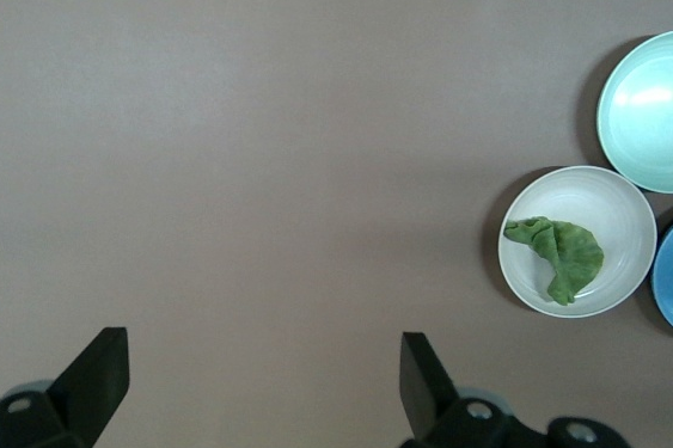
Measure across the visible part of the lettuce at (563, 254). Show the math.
True size ≈ 10.7 cm
Opposite edges: (536, 217), (585, 284)
Size in the image = sqrt((585 - 536)^2 + (284 - 217)^2) = 83 px
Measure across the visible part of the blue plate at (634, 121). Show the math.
True size ≈ 16.5 cm
Opposite edges: (634, 48), (634, 183)
Size in the image = 183 - 48 = 135 px
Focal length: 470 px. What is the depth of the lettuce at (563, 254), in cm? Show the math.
Depth = focal length * true size / size in the image = 470 * 10.7 / 83 = 60.6 cm
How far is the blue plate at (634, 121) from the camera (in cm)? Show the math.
Depth = focal length * true size / size in the image = 470 * 16.5 / 135 = 57.4 cm
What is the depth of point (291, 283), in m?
0.621
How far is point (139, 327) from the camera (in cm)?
63.3
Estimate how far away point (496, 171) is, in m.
0.596
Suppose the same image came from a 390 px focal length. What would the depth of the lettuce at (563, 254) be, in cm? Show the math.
Depth = focal length * true size / size in the image = 390 * 10.7 / 83 = 50.3 cm
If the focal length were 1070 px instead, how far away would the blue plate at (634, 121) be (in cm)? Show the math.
Depth = focal length * true size / size in the image = 1070 * 16.5 / 135 = 130.8 cm
